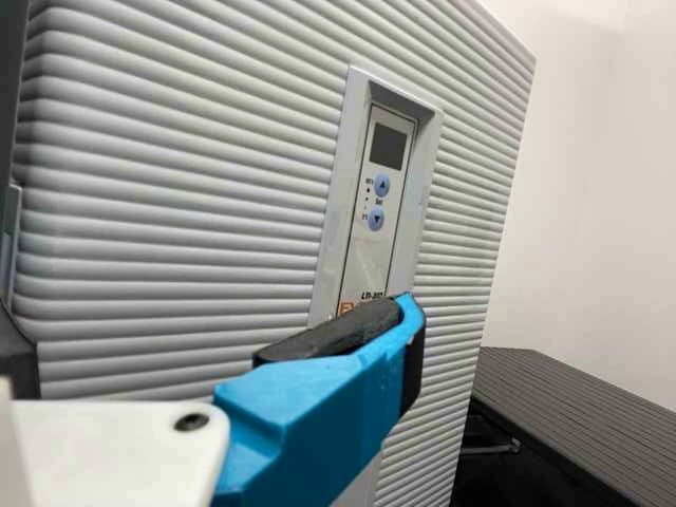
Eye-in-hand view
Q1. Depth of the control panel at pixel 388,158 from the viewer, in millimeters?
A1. 263

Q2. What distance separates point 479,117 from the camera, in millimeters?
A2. 312

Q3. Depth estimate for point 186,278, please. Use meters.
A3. 0.192

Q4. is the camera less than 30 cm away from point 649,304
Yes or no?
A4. no

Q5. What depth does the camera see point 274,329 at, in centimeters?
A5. 22.6

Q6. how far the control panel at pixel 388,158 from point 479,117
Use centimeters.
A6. 8.9

